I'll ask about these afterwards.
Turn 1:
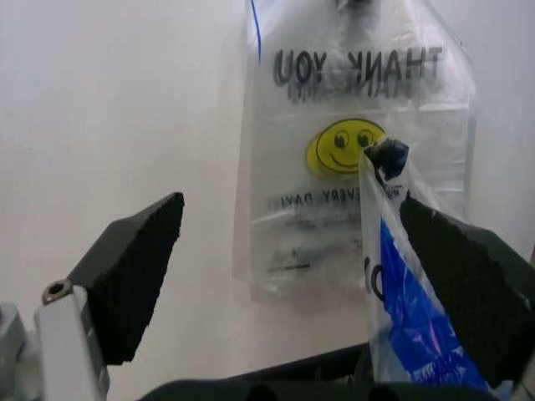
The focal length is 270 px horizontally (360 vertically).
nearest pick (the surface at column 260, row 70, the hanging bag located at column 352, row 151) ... The surface at column 260, row 70.
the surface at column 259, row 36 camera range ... 314 millimetres.
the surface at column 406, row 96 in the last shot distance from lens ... 381 millimetres.
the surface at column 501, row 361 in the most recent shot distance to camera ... 75 millimetres.
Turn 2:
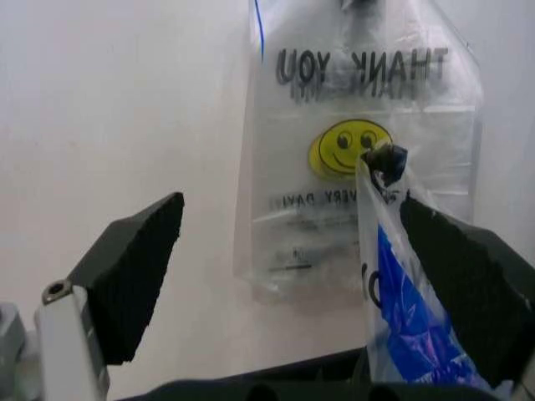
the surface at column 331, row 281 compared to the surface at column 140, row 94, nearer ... The surface at column 140, row 94.
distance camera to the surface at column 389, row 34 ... 367 millimetres.
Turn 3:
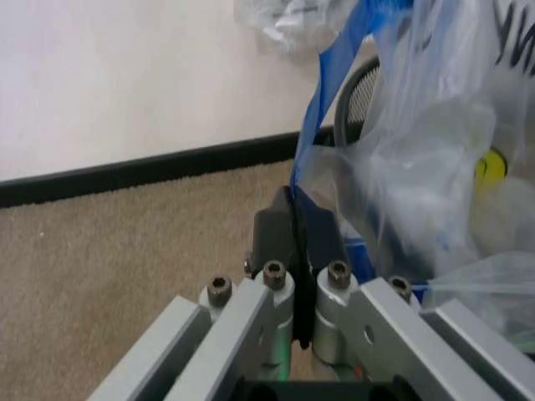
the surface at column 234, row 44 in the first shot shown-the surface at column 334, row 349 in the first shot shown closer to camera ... The surface at column 234, row 44 in the first shot shown.
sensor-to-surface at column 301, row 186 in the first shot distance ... 401 millimetres.
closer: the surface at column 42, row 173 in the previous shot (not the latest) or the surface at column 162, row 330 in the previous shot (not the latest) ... The surface at column 42, row 173 in the previous shot (not the latest).
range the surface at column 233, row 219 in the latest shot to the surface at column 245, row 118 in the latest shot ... 145 millimetres.
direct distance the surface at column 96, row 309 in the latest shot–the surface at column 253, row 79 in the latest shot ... 384 millimetres.
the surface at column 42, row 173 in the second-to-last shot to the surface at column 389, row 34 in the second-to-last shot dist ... 490 millimetres.
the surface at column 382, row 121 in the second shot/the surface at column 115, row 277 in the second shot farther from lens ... The surface at column 382, row 121 in the second shot.
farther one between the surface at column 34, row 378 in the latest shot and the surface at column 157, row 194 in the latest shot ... The surface at column 157, row 194 in the latest shot.
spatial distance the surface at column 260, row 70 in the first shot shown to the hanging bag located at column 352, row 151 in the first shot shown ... 168 millimetres.
